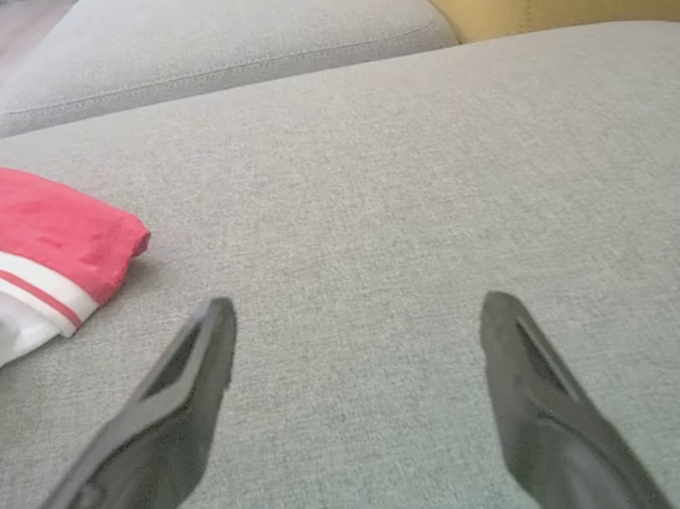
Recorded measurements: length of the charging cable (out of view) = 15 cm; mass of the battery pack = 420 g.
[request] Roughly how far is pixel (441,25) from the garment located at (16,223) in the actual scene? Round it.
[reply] It's about 59 centimeters.
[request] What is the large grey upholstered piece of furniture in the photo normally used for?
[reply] It is normally used for sitting or reclining.
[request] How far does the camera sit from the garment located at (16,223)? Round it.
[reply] Estimated at 26 centimeters.
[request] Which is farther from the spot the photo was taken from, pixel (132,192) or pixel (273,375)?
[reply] It would be pixel (132,192).
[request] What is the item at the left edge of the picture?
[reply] A red and white piece of fabric
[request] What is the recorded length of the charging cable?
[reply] The recorded length of the charging cable is 15 cm.
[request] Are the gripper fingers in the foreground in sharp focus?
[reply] No, the gripper fingers appear blurred.
